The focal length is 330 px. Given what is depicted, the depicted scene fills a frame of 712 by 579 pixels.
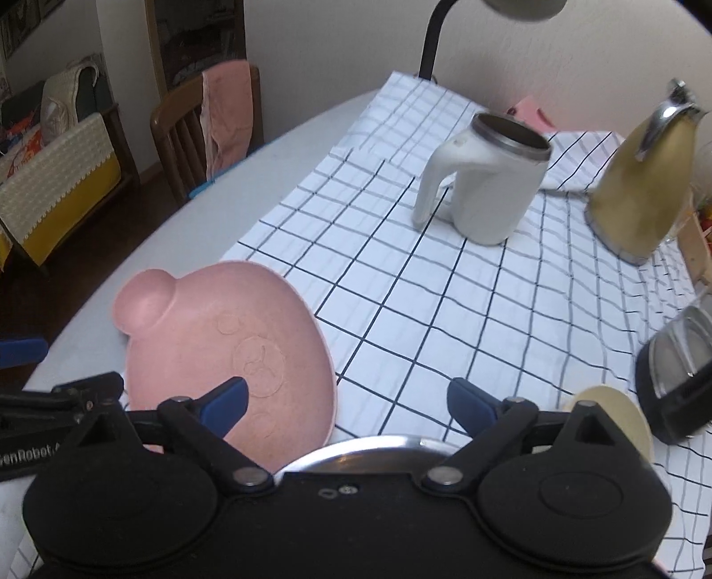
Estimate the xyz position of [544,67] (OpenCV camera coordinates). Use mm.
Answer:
(459, -554, 525)

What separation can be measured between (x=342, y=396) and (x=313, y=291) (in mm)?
106

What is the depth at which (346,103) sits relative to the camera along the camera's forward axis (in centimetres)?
60.1

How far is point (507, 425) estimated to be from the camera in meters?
0.07

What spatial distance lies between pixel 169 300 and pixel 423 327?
23.7 cm

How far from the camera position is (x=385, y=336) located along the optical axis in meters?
0.29

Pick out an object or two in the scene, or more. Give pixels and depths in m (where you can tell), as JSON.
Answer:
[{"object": "gold jug", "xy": [645, 187]}, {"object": "beige disc", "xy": [618, 414]}, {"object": "white mug", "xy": [484, 177], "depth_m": 0.296}, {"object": "glass kettle", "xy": [676, 369]}]

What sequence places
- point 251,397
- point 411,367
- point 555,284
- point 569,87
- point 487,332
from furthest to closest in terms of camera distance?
point 569,87
point 555,284
point 487,332
point 411,367
point 251,397

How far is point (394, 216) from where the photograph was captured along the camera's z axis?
38.5 centimetres

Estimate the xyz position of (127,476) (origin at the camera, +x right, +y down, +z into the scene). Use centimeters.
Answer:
(-4.3, 3.4, 4.7)

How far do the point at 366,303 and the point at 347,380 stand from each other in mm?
78

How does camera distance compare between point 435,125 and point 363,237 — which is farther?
point 435,125

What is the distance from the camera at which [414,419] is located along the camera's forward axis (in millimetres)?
246

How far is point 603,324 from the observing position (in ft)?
1.00

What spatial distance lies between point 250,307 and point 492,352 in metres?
0.22

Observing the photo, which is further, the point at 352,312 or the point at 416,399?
the point at 352,312

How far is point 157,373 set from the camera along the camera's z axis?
0.771ft

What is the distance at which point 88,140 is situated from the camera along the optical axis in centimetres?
109.6
